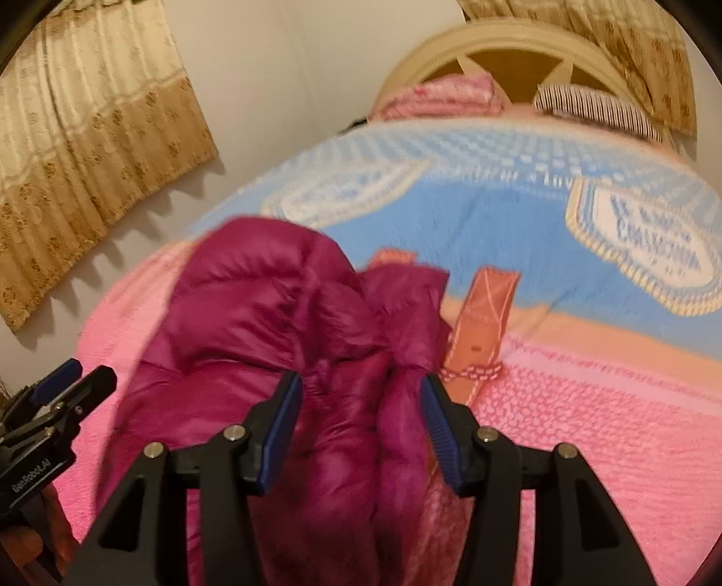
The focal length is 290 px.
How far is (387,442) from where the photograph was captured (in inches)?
4.30

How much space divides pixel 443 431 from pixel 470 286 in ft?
0.66

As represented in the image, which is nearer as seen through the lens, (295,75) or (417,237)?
(417,237)

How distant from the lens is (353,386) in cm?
12.7

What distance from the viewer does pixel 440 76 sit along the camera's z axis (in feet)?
4.09

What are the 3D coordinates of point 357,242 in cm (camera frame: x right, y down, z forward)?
(-0.4, -6.4, 35.9)

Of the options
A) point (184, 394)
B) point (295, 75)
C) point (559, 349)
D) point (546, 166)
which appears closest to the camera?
point (184, 394)

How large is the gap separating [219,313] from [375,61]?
76.77 inches

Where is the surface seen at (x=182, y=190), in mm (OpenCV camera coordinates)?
(-956, -566, 1258)

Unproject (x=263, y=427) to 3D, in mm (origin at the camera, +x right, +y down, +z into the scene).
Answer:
(-28, 39, 73)

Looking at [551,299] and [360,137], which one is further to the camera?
[360,137]

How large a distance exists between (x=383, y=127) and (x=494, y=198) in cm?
83.5

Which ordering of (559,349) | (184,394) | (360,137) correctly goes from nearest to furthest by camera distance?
(184,394) < (559,349) < (360,137)

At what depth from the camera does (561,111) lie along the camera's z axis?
80.6cm

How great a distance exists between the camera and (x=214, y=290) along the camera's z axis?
17.4 cm

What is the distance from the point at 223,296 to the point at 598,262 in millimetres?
356

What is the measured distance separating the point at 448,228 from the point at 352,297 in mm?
219

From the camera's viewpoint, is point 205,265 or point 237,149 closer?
point 205,265

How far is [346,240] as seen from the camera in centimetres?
37.1

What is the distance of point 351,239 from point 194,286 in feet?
0.73

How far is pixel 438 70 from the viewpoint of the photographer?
1.23 metres

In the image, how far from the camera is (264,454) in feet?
0.21

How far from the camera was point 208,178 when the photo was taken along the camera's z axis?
4.497 ft
